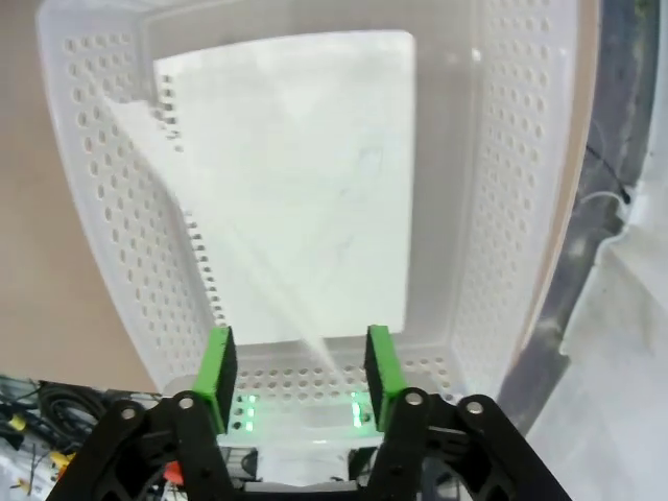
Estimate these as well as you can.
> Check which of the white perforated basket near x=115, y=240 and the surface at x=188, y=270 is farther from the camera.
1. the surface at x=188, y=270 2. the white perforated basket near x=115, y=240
1. the surface at x=188, y=270
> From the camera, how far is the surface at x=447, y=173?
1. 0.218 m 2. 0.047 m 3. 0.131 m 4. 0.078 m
1. 0.218 m
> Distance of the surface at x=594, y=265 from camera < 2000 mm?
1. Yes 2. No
1. Yes
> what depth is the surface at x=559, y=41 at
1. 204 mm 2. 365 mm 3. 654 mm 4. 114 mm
4. 114 mm
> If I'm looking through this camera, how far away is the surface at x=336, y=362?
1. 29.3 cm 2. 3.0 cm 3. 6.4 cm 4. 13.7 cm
1. 29.3 cm
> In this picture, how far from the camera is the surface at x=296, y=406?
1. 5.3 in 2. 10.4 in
2. 10.4 in
